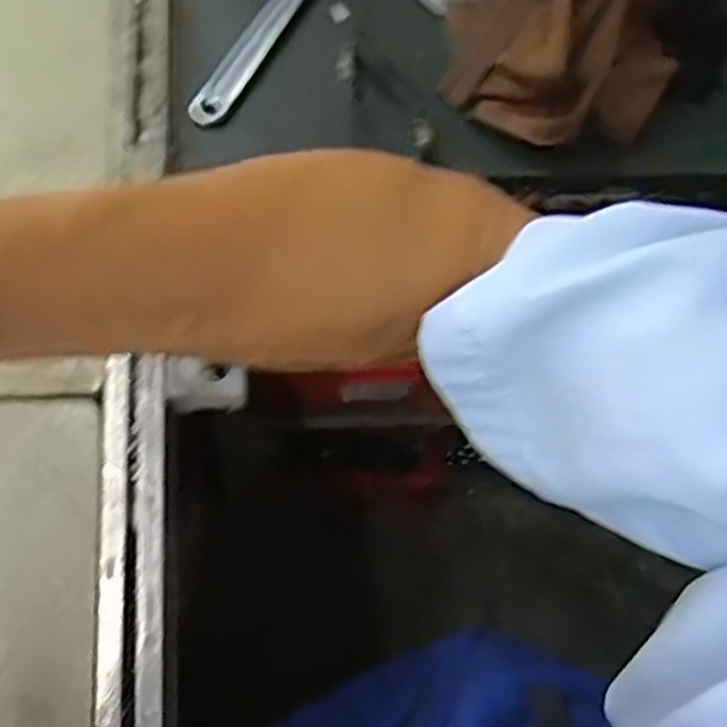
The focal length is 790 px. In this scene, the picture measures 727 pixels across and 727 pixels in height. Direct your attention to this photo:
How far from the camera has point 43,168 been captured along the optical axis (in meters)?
0.644

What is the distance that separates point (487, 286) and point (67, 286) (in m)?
0.141

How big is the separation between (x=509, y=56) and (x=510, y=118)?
0.043 meters

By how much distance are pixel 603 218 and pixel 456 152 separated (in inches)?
15.54

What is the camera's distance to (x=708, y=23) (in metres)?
0.755

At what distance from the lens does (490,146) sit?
0.662m

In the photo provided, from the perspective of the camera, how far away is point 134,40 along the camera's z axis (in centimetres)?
71.0

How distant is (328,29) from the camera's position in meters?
0.712

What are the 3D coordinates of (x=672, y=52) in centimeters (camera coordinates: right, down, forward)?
(25.1, -24.5, 71.8)

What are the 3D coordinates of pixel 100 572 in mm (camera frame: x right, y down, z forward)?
(-170, 136, 481)

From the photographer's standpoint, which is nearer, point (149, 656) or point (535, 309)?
point (535, 309)

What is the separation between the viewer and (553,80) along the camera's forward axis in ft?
2.100

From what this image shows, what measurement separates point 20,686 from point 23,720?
2.1cm

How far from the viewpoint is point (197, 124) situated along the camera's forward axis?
65.3cm

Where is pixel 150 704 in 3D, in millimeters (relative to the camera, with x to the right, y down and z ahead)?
(-129, 205, 436)

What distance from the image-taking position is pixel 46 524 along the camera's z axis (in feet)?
1.627

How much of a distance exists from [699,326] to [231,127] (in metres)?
0.499

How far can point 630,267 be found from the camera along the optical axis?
248 millimetres

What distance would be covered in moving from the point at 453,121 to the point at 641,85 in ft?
0.495
